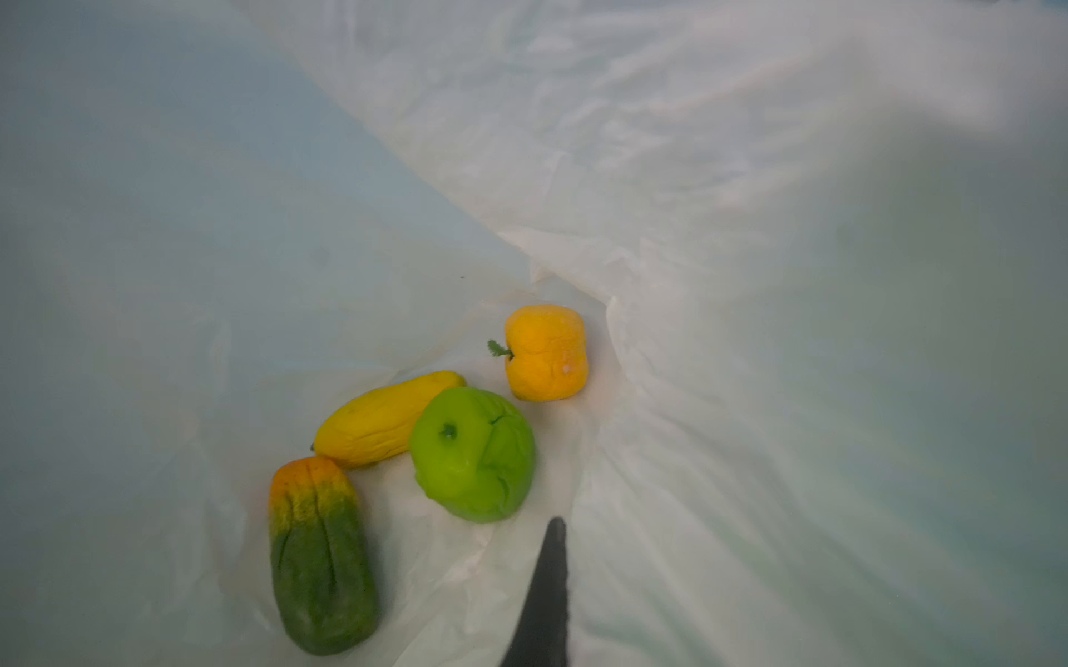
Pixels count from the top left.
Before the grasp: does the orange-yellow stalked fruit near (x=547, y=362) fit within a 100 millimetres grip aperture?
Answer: Yes.
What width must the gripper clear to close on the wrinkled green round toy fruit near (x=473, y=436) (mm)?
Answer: 74
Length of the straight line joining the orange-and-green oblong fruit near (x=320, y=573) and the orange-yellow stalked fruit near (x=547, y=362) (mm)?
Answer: 170
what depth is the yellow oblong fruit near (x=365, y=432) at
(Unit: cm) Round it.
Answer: 26
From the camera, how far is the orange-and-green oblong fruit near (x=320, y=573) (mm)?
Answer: 210
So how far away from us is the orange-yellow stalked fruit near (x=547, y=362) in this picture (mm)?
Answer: 237
